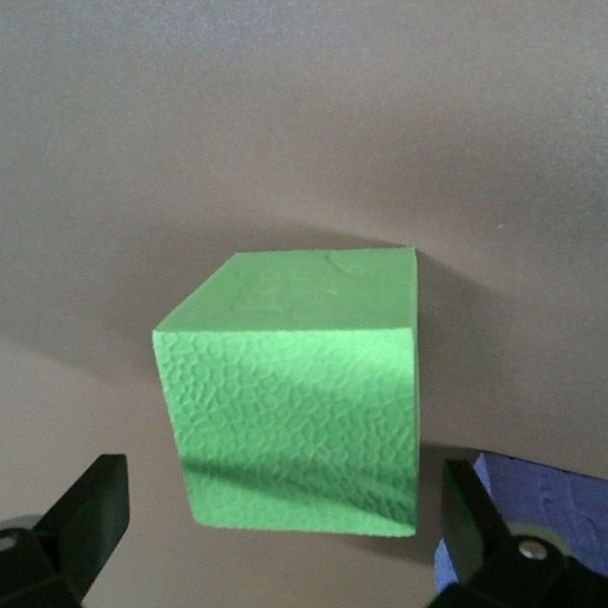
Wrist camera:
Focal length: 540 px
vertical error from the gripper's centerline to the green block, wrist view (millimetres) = 49 up
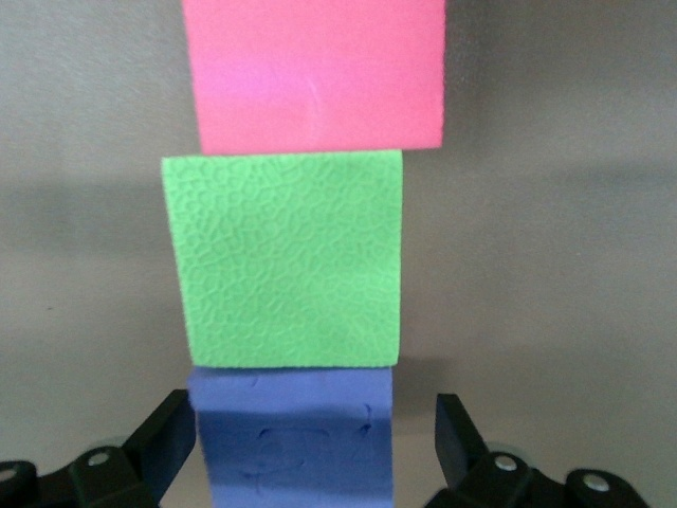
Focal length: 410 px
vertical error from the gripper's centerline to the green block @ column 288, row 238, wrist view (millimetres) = 72 up
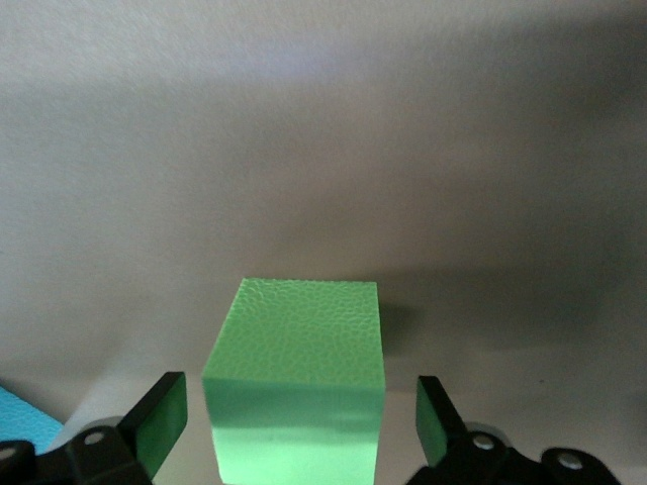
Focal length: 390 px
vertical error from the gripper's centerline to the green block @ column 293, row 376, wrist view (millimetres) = 23 up
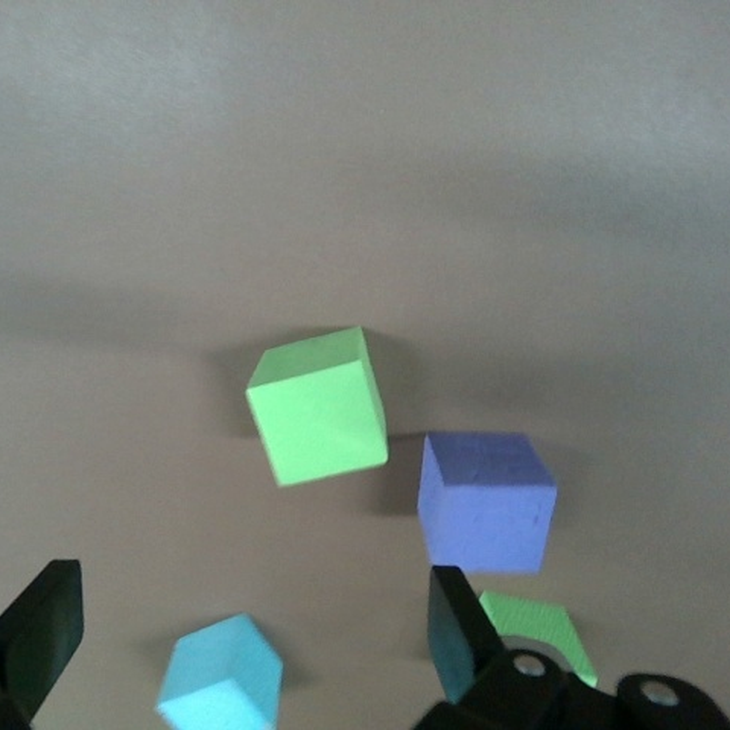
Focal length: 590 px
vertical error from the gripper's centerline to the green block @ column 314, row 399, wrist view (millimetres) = 35 up
